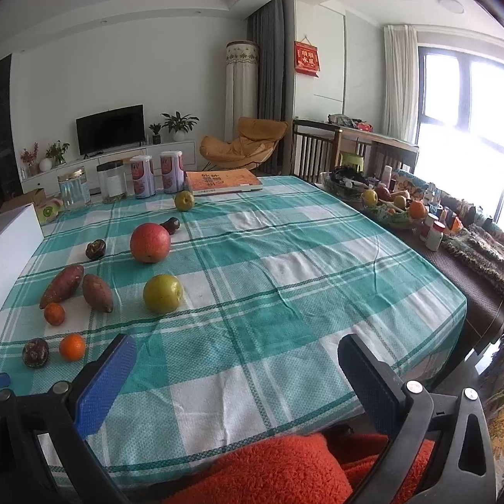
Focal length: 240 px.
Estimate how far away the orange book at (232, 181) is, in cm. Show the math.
Real span ≈ 20.7 cm
Endpoints: (188, 184), (260, 180)
Apparent span = √((260 - 188)² + (184 - 180)²) = 72 px
Depth = focal length × real span / apparent span = 240 × 20.7 / 72 = 69.0 cm
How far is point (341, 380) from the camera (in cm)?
21.1
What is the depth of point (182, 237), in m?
0.443
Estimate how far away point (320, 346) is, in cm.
25.0
